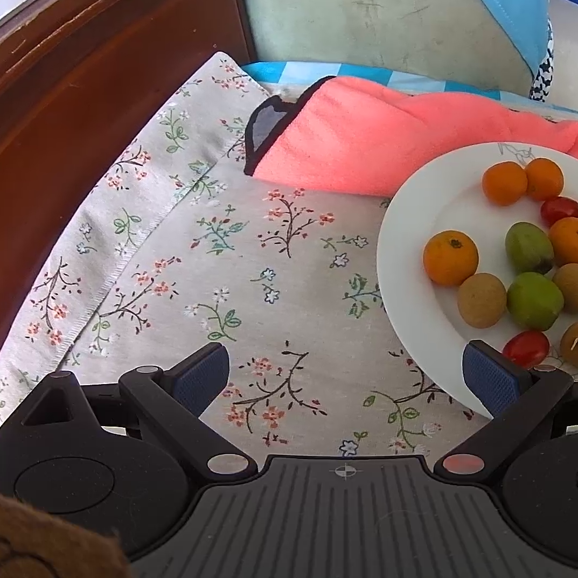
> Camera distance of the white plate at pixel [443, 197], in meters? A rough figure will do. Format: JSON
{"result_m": 0.26}
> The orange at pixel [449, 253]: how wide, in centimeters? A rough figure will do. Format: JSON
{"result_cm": 3}
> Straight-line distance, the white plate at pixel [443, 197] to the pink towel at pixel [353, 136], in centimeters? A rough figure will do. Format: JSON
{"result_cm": 8}
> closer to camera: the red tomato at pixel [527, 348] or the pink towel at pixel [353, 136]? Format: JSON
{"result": "red tomato"}
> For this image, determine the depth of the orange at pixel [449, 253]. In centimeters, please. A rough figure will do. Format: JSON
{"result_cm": 21}
